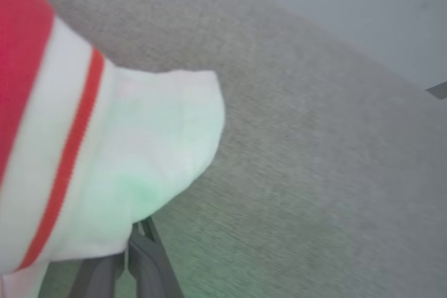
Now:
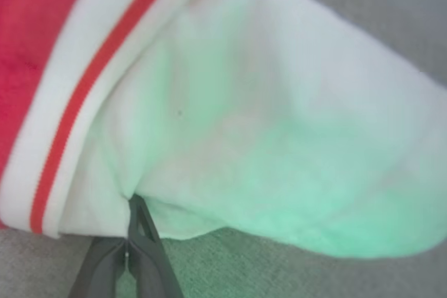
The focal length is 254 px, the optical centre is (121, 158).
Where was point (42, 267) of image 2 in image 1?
out of view
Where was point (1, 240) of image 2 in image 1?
out of view
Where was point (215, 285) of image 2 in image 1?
out of view
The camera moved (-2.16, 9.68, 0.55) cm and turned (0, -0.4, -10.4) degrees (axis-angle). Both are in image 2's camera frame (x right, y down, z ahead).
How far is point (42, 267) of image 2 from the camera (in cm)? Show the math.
Same point in image 1: out of view, so can't triangulate
Estimated depth: about 10.3 cm
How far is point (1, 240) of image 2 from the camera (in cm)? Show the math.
Same point in image 1: out of view, so can't triangulate
Estimated depth: about 10.2 cm
